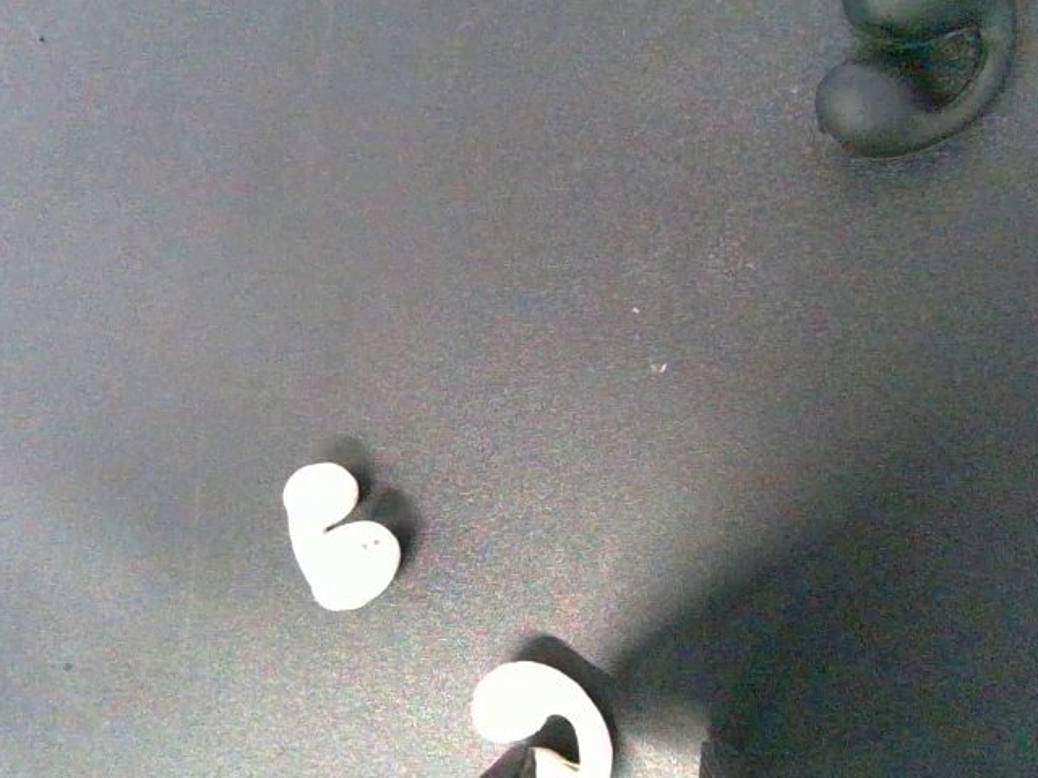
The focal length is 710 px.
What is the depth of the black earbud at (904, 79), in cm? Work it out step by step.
Real size ~ 2.2 cm
Edges: (824, 79), (1004, 79)
Size in the image = 1004 - 824 = 180 px
Depth = focal length * real size / size in the image = 710 * 2.2 / 180 = 8.7 cm
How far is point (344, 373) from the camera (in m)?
0.139
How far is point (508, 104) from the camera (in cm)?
12.1
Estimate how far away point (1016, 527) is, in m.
0.092
